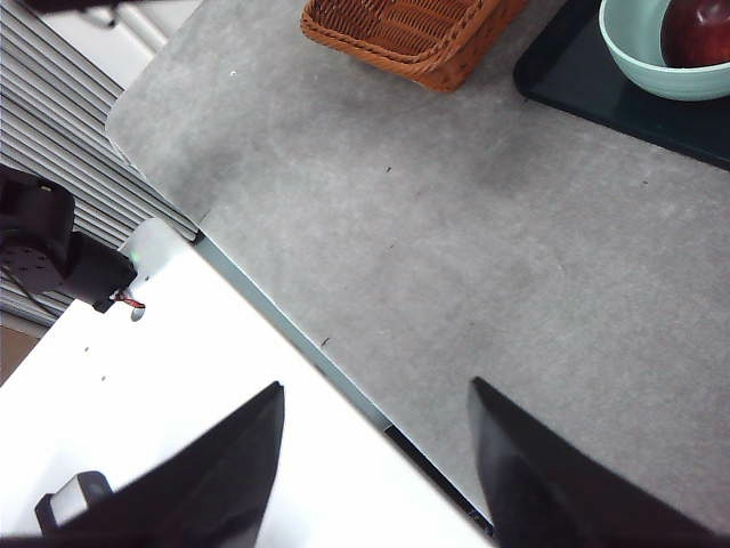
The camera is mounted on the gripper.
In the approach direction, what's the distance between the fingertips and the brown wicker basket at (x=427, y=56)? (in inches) The remaining forward travel before the fingers are even with the brown wicker basket at (x=427, y=56) is 12.4 inches.
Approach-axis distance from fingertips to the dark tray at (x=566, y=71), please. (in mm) Counting only the direction the gripper points, the dark tray at (x=566, y=71) is ahead of the jaw tips by 321 millimetres.
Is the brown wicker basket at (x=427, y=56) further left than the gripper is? no
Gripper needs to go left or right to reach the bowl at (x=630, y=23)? Horizontally, the bowl at (x=630, y=23) is offset from the gripper to the right.
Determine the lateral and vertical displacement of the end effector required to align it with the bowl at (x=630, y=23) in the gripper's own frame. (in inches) In the gripper's own frame, pointing the fingers straight at the bowl at (x=630, y=23) calls for a shift of 6.9 inches right and 4.1 inches up.
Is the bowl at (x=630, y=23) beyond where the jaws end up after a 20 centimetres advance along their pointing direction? yes
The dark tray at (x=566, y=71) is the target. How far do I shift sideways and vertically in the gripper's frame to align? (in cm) To line the gripper up with the dark tray at (x=566, y=71) in its own frame, it should move 14.7 centimetres right and 7.3 centimetres up.
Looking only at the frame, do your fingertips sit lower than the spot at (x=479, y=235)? Yes.
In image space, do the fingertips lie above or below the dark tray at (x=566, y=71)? The fingertips appear below the dark tray at (x=566, y=71) in the shot.
